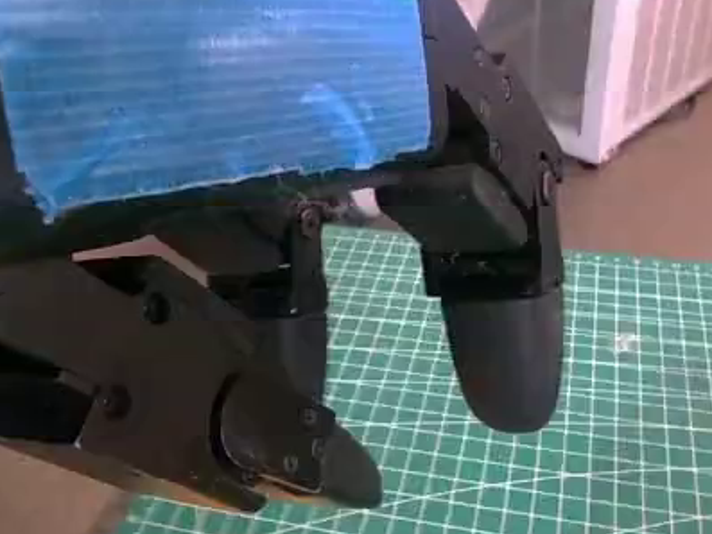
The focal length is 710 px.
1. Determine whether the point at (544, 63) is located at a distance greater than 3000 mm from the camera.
No
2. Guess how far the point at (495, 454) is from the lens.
The camera depth at the point at (495, 454) is 266 mm.
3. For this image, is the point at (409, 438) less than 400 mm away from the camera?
Yes
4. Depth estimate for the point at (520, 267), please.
Measured from the camera, the point at (520, 267) is 117 mm away.
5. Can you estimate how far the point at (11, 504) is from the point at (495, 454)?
Measured in 3D, the distance from the point at (495, 454) to the point at (11, 504) is 184 mm.
